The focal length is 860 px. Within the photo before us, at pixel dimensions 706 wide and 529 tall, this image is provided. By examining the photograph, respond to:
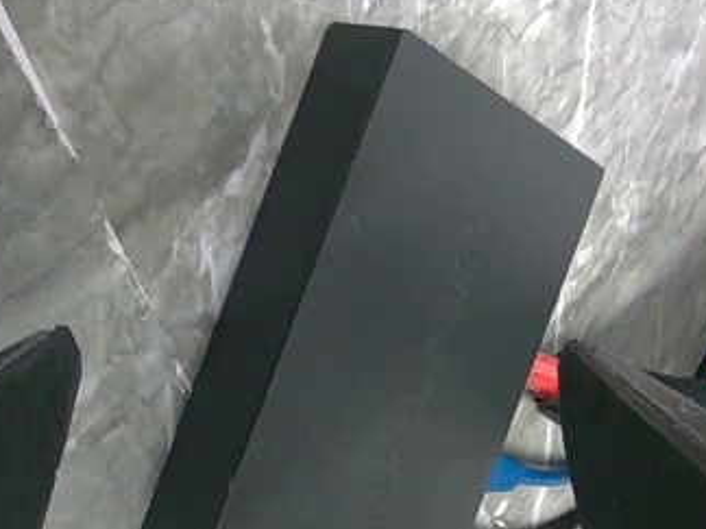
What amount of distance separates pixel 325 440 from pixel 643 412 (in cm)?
10.9

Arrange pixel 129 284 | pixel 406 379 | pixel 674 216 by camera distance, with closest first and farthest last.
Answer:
pixel 129 284
pixel 406 379
pixel 674 216

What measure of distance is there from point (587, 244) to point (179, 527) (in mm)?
181

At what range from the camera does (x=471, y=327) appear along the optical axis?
0.232 m

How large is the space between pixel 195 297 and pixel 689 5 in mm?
224

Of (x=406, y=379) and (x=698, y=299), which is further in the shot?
(x=698, y=299)

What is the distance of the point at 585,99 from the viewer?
0.284m

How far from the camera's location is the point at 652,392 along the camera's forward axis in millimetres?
115

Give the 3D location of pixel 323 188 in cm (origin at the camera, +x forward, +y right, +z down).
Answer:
(19.2, -0.7, -1.7)

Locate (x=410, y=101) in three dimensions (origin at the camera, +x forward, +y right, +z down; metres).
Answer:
(0.195, 0.013, -0.037)

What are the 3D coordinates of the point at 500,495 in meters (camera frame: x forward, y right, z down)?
(0.313, 0.054, 0.084)

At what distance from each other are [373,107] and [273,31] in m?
0.031

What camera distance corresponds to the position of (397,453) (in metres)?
0.224

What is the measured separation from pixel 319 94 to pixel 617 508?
0.121 m

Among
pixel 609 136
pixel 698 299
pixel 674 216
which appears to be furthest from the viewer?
pixel 698 299

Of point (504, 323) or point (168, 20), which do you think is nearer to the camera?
point (168, 20)

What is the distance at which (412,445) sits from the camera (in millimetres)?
228

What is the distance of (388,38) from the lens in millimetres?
190

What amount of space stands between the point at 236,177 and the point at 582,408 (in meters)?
0.100

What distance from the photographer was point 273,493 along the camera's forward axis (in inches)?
7.77

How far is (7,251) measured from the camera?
0.549ft

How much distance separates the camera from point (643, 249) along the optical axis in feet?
1.111
